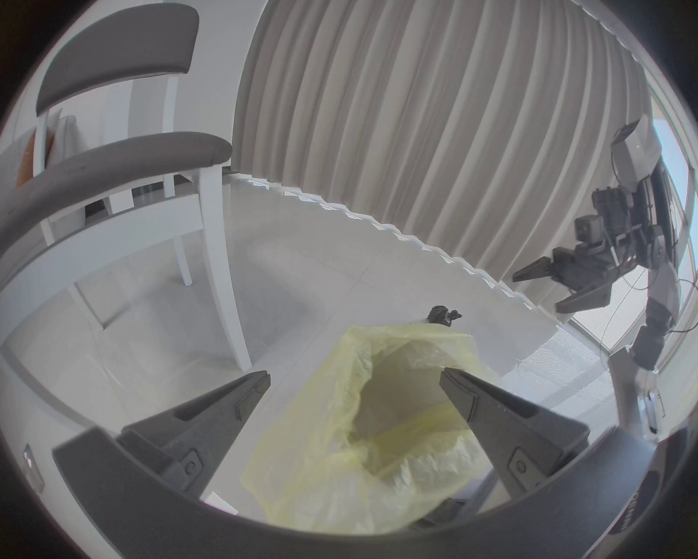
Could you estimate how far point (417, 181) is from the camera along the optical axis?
1.106 meters

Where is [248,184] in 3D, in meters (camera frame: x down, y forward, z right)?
(-0.892, 1.496, -0.935)

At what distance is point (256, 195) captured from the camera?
4.226 feet

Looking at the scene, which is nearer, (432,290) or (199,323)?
(199,323)

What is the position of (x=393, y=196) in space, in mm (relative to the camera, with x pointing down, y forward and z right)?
(-584, 1219, 308)

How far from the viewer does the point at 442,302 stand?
2.702ft

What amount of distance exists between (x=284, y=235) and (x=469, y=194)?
1.160 m

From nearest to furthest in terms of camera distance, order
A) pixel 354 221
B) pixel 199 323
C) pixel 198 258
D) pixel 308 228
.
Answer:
pixel 199 323 → pixel 198 258 → pixel 308 228 → pixel 354 221

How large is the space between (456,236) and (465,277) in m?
0.291

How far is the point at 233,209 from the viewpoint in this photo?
3.373ft

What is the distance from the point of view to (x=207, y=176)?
0.476 feet

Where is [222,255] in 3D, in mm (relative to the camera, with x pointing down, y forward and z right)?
(-33, 212, -163)

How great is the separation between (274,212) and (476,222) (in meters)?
1.308

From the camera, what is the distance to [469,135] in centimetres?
83.1

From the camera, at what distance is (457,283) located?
39.69 inches

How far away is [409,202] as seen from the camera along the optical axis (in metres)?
1.193

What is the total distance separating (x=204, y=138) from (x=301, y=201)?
1.389 meters

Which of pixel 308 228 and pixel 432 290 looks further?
pixel 308 228

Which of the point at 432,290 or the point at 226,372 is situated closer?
the point at 226,372

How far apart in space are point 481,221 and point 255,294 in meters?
1.349

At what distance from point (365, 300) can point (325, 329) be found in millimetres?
209

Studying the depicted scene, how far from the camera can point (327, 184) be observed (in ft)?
4.477

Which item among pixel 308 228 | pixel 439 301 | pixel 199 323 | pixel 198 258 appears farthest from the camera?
pixel 308 228
